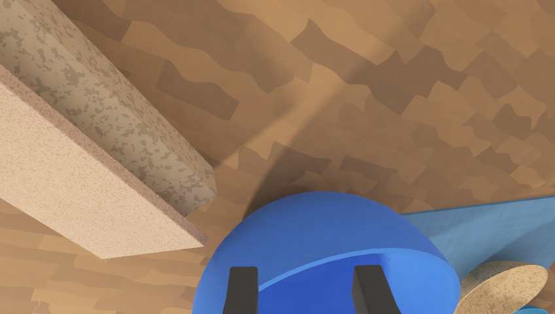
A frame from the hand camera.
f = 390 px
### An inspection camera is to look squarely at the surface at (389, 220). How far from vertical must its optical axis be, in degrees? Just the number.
84

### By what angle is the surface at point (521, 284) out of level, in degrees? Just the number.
45

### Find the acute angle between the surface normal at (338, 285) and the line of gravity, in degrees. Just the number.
50

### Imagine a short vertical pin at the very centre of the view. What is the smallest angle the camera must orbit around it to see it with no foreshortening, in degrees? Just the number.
50

